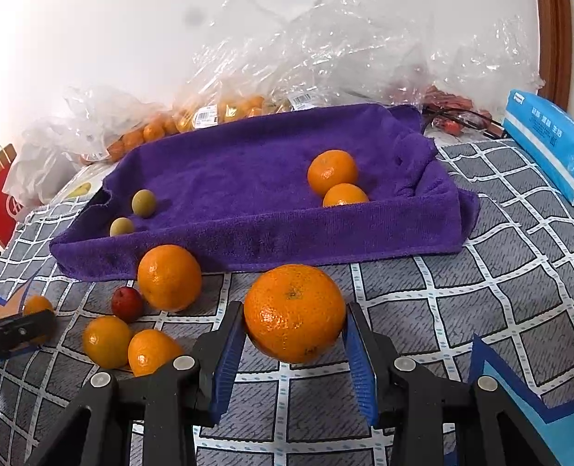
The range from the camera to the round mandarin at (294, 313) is 9.8 cm.
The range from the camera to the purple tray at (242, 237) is 17.4 cm.
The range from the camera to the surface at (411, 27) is 23.7 cm.
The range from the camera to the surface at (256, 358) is 13.9 cm.
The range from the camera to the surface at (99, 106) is 34.2 cm.
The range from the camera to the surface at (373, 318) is 14.3 cm.
